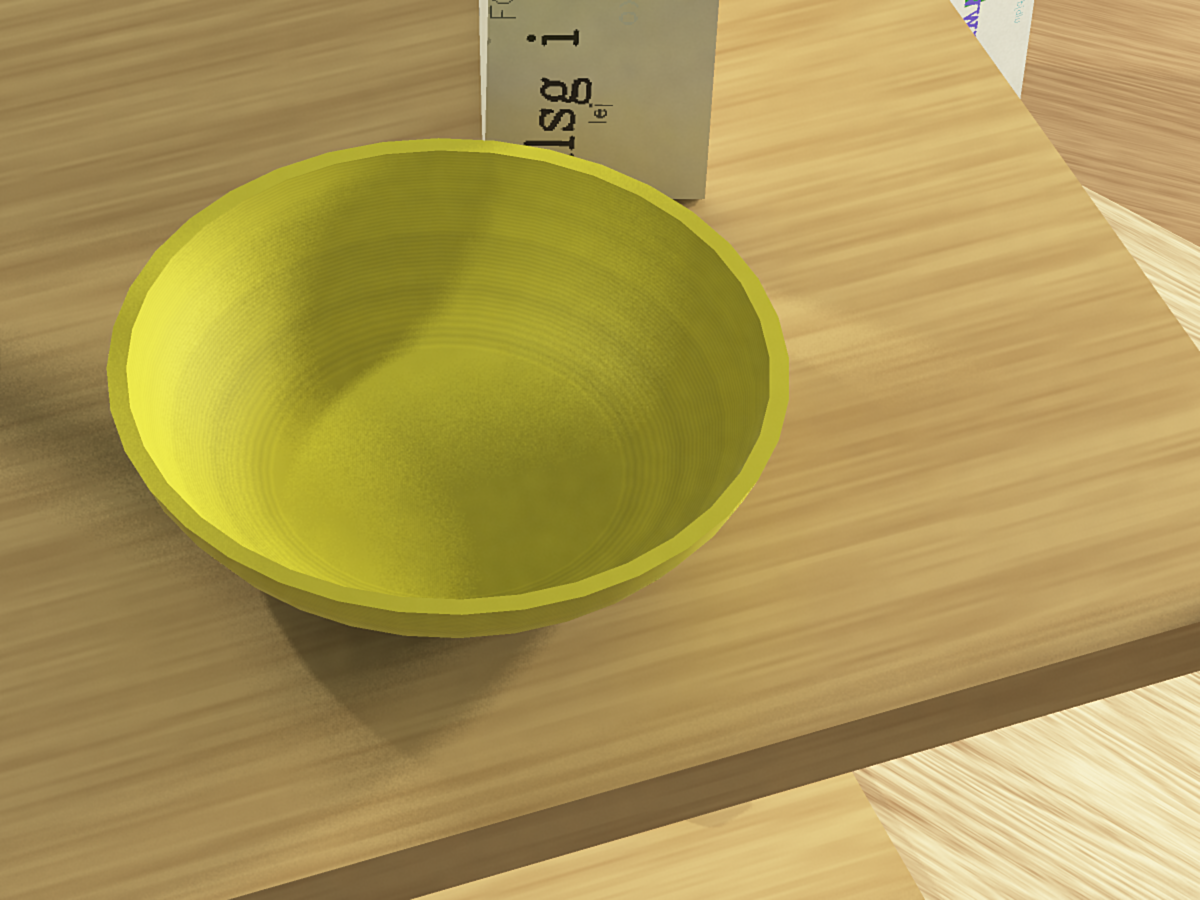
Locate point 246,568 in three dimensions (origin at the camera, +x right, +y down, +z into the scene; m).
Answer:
(-0.052, 0.017, 0.607)

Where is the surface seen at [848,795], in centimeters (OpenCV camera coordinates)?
(5.4, 7.4, 89.6)

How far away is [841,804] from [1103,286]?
0.744 feet

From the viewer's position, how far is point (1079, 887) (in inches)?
35.26

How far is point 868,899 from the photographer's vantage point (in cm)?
87.6

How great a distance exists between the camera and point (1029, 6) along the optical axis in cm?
101.4

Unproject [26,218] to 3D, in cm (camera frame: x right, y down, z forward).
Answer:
(-9.6, -3.9, 69.7)

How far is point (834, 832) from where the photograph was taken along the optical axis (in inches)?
34.97

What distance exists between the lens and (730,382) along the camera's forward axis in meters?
0.650

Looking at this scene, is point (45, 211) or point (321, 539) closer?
point (321, 539)

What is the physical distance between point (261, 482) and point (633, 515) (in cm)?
5.8

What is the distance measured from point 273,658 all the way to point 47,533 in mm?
44

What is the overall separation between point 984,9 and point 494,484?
0.387 meters

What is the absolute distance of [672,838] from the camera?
34.86 inches

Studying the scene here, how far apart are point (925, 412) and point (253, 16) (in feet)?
0.488

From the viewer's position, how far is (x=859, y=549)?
2.133 feet

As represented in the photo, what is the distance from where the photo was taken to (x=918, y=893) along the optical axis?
0.877 metres

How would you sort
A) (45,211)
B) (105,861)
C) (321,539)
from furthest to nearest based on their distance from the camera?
(45,211) → (321,539) → (105,861)

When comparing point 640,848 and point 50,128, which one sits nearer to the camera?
point 50,128

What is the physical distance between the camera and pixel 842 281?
2.275ft

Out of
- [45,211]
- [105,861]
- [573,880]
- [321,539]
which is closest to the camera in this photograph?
[105,861]

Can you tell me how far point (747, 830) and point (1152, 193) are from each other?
0.250 m
